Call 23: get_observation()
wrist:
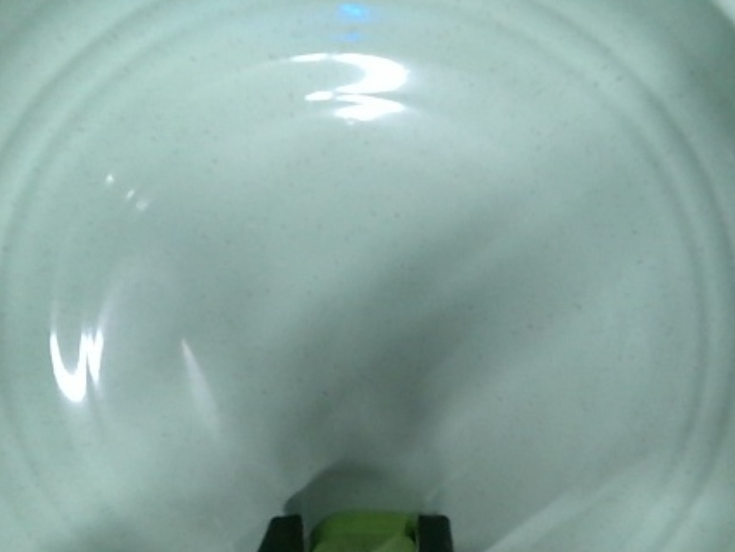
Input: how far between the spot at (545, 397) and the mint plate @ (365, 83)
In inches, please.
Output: The distance is about 3.1 inches.
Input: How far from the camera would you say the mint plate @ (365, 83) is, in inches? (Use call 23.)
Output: 5.3 inches or so.
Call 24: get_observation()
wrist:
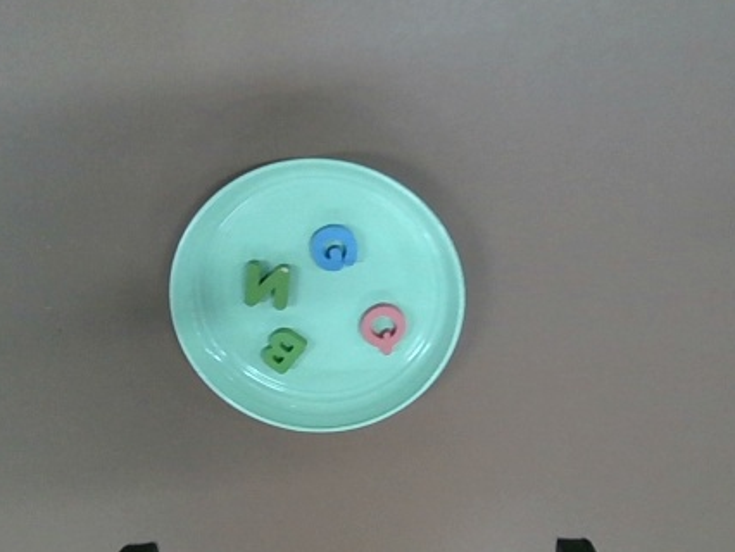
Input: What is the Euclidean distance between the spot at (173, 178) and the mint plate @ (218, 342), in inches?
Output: I'd say 4.6 inches.
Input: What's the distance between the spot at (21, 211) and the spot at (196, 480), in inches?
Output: Best guess: 9.4 inches.
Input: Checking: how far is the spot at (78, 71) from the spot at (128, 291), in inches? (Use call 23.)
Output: The distance is about 1.8 inches.
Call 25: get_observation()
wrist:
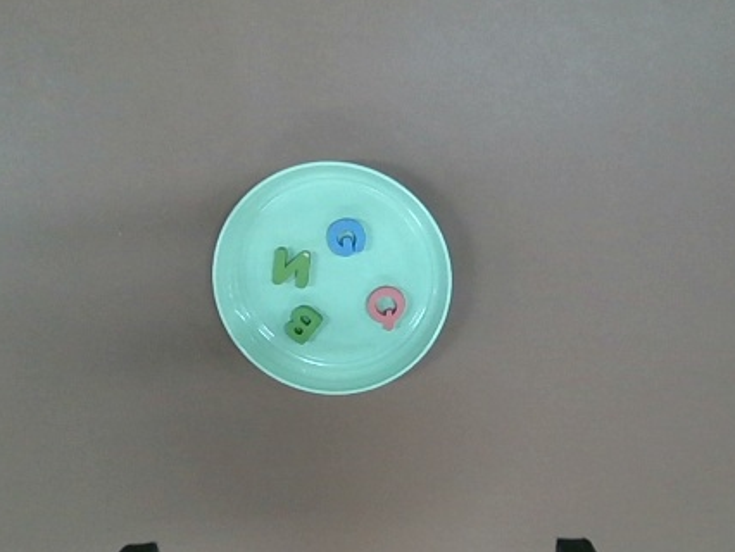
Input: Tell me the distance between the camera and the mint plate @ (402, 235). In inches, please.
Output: 22.2 inches.
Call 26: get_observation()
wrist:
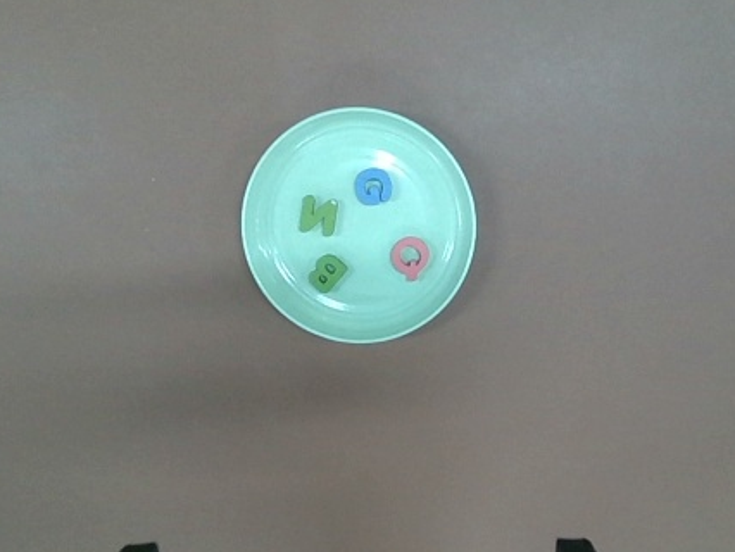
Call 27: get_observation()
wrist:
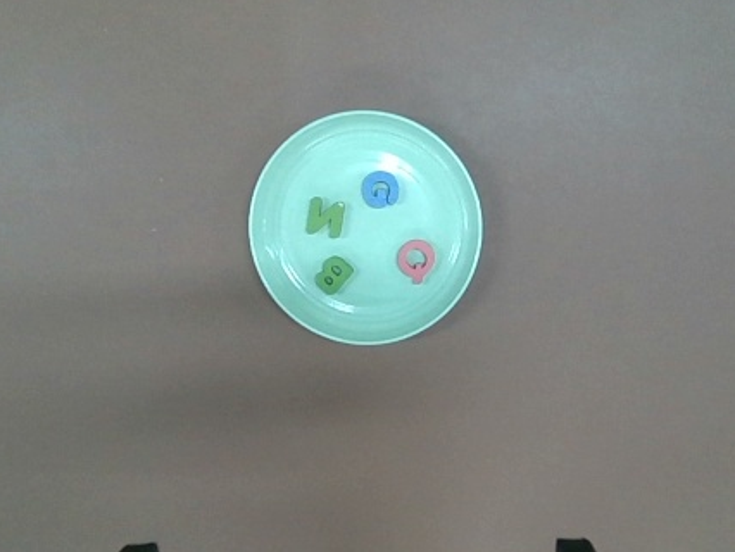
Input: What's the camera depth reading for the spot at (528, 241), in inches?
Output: The camera is 22.9 inches from the spot at (528, 241).
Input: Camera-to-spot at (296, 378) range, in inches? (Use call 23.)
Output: The camera is 5.9 inches from the spot at (296, 378).
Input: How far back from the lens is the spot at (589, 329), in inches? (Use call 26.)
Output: The spot at (589, 329) sits about 23.0 inches away.
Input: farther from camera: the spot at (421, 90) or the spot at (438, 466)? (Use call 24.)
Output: It's the spot at (438, 466).
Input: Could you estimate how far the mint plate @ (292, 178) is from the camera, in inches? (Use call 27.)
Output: Roughly 23.2 inches.
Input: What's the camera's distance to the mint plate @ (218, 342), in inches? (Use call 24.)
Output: 18.9 inches or so.
